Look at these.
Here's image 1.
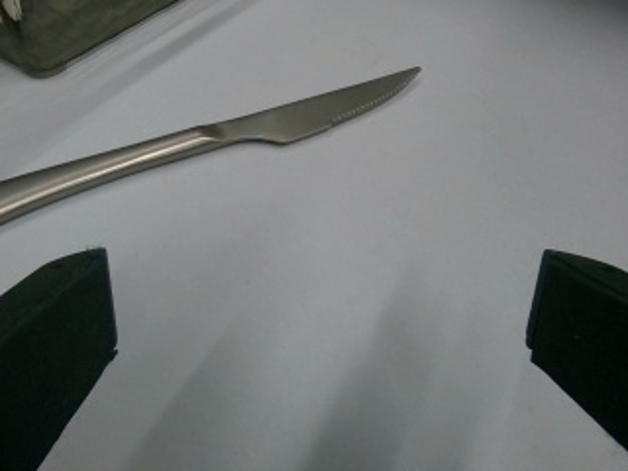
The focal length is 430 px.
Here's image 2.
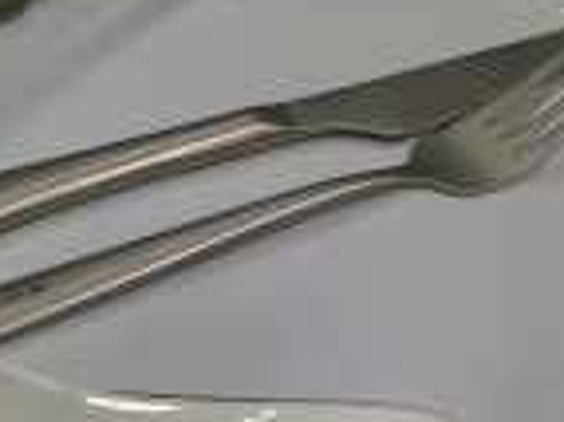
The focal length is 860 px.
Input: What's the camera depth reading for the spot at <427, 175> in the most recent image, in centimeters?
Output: 21.1 cm
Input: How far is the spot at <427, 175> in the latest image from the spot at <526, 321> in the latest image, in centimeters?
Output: 4.6 cm
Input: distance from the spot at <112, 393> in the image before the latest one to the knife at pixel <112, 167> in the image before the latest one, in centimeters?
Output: 8.4 cm
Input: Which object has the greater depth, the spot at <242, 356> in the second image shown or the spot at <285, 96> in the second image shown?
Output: the spot at <285, 96> in the second image shown
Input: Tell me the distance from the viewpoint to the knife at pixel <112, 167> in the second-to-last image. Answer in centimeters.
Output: 15.6 cm
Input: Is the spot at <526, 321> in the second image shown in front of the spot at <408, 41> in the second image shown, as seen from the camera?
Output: yes
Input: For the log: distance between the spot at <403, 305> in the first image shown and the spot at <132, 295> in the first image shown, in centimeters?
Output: 9.0 cm
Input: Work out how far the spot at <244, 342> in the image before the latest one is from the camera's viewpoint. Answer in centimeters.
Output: 13.0 cm
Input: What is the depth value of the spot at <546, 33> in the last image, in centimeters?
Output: 26.0 cm
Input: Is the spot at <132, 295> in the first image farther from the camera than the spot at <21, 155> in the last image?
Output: no
